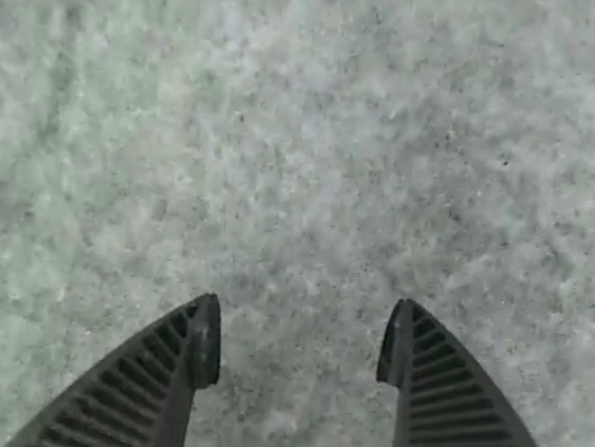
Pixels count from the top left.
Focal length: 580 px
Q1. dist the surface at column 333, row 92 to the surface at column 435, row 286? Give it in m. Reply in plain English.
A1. Somewhere around 0.055 m.

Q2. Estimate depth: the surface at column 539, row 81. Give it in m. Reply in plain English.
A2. 0.161 m from the camera.

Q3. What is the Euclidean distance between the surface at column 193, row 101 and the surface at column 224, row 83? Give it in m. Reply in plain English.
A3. About 0.009 m.

